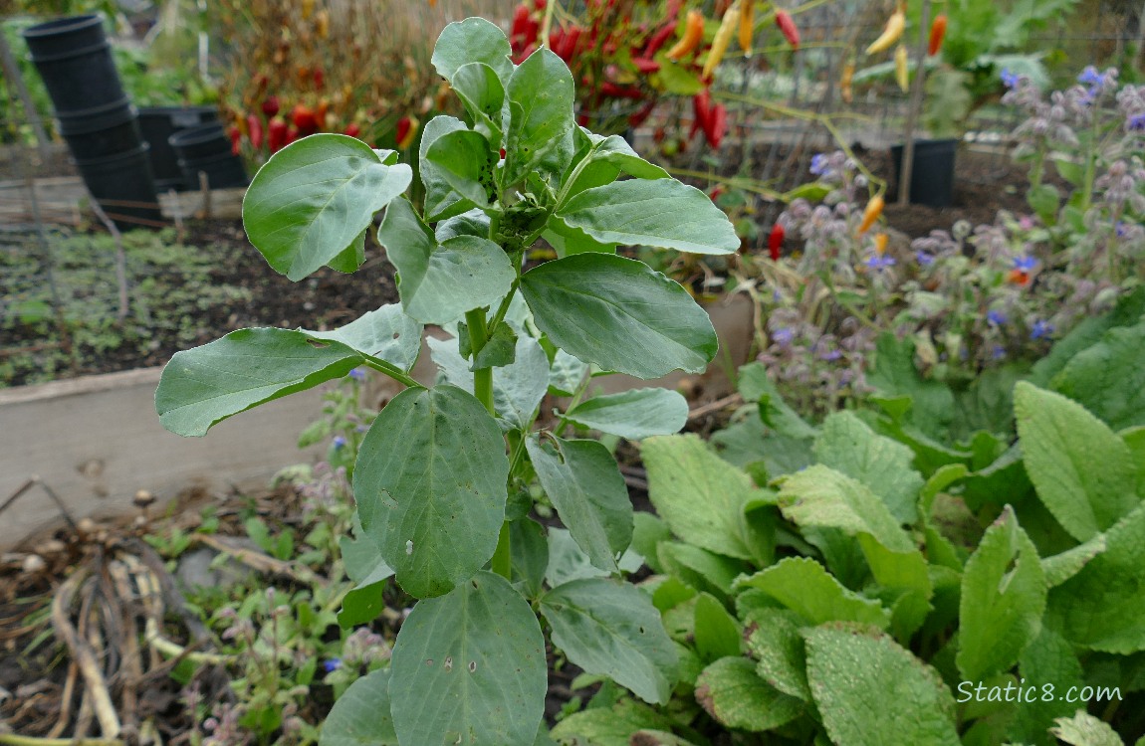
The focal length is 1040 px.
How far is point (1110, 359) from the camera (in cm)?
150.7
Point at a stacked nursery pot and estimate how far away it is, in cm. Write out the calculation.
Position in the image: (97, 115)
Edges: (58, 20), (139, 223)
Apparent size = sqrt((139 - 58)**2 + (223 - 20)**2) = 219 px
Physical size ~ 53.9 cm
Depth = focal length * physical size / apparent size = 1040 * 53.9 / 219 = 256.0 cm
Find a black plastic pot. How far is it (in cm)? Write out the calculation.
Position in the image: (75, 63)
Edges: (48, 22), (104, 105)
Apparent size = sqrt((104 - 48)**2 + (105 - 22)**2) = 100 px
Physical size ~ 24.6 cm
Depth = focal length * physical size / apparent size = 1040 * 24.6 / 100 = 255.8 cm
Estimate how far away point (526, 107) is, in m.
0.98
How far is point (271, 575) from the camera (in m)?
1.60
